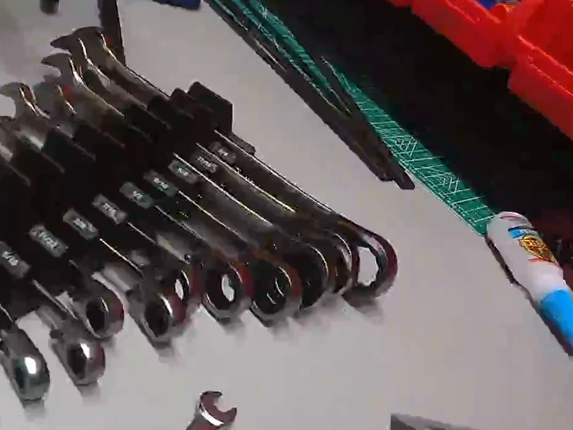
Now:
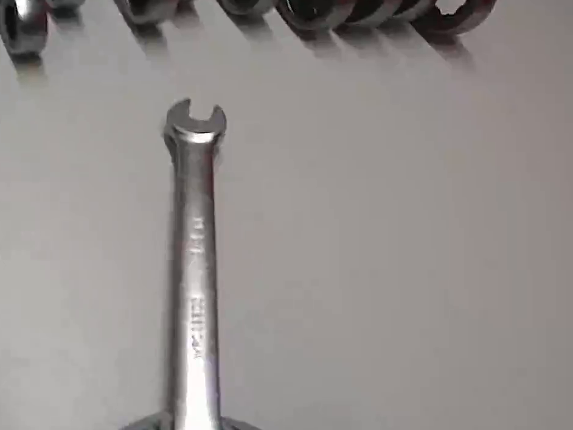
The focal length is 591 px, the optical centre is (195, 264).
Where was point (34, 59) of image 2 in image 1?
[92, 384]
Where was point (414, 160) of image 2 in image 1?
[361, 409]
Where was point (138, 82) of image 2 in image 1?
[163, 384]
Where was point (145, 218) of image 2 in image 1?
out of view
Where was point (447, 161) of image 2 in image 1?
[383, 404]
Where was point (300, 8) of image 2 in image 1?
[263, 303]
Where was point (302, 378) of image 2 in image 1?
out of view
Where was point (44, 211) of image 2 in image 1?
out of view
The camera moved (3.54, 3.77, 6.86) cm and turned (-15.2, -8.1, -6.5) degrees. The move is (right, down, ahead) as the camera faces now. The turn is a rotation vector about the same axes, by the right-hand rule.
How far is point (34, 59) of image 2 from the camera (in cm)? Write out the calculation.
In image 1: (92, 384)
Lens distortion: small
Without the rotation = (92, 384) rotated by (15.2, 8.1, 6.5) degrees = (174, 218)
Parallax in y = 218 - 59 = 159 px
Pixels from centre = 218 - 264 = -46 px
Depth = (focal length * move down - pixels from centre * move ahead) / parallax = (591 * 3.77 - (-46) * 6.86) / 159 = (2228.07 - (-315.56)) / 159 = 2543.63 / 159 = 16.0 cm
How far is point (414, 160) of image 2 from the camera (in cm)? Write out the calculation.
In image 1: (361, 409)
Lens distortion: small
Without the rotation = (361, 409) rotated by (15.2, 8.1, 6.5) degrees = (439, 275)
Parallax in y = 275 - 160 = 115 px
Pixels from centre = 275 - 264 = 11 px
Depth = (focal length * move down - pixels from centre * move ahead) / parallax = (591 * 3.77 - 11 * 6.86) / 115 = (2228.07 - 75.46) / 115 = 2152.61 / 115 = 18.7 cm
